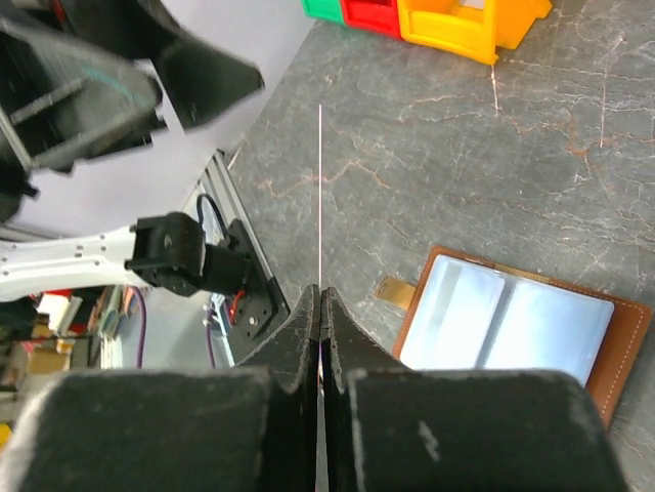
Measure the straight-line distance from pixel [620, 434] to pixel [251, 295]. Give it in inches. 15.8 in
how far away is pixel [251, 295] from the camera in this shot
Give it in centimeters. 52.2 cm
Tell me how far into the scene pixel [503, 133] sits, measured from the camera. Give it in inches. 12.8 in
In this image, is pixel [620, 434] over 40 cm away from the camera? no
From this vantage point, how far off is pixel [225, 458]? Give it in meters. 0.029 m
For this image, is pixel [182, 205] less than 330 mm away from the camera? no
